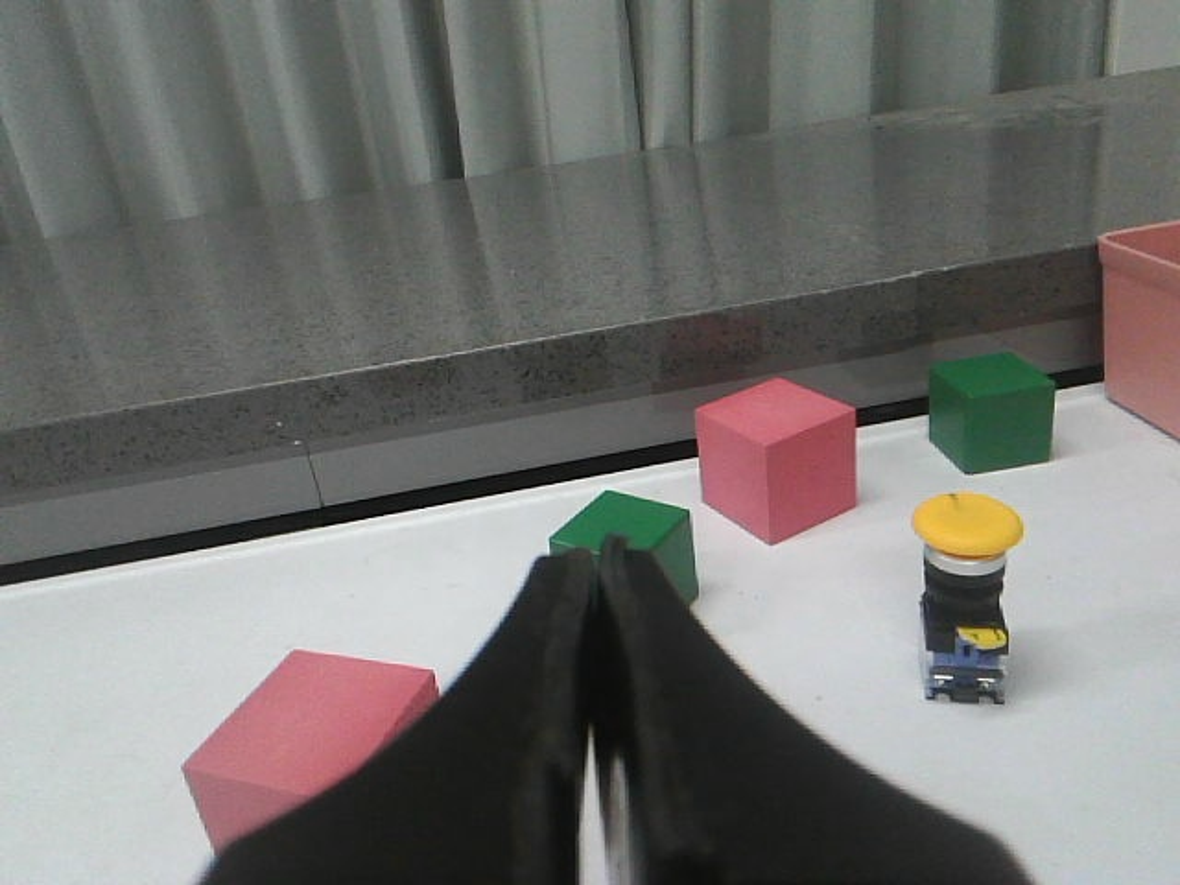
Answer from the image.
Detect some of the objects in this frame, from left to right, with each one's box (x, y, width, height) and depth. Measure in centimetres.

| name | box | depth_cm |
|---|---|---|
| red box | [183, 651, 256, 201] | 30.9 |
| green cube | [549, 490, 150, 113] | 40.7 |
| red box | [695, 378, 161, 166] | 45.3 |
| green cube | [929, 352, 126, 122] | 49.1 |
| red box | [1099, 221, 81, 216] | 49.9 |

